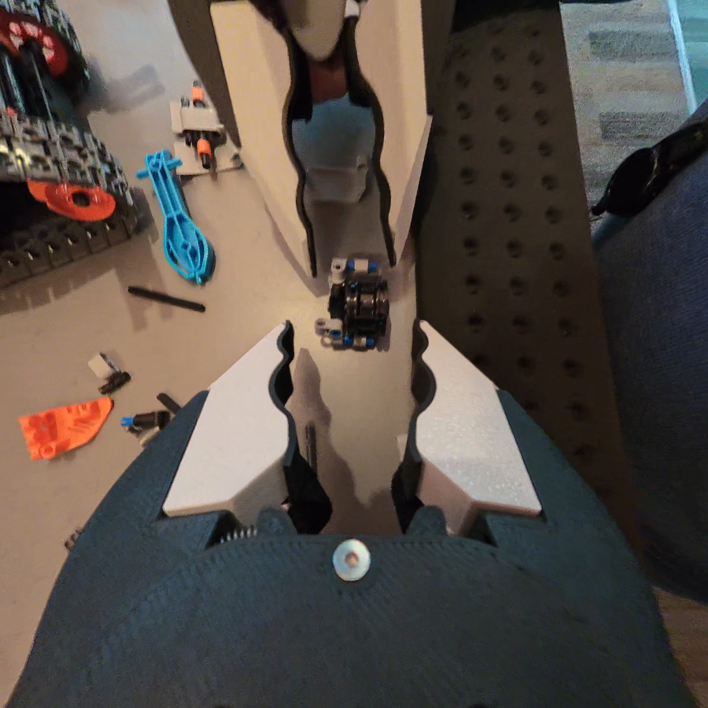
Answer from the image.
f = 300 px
Say which is more distant from the camera: the surface at (601, 228) or the surface at (382, 119).
=> surface at (601, 228)
Does the surface at (430, 474) appear deeper in the image than the surface at (168, 62)? (Y/N)
=> N
what depth is the surface at (241, 31) at
(in millimetres)
=> 105
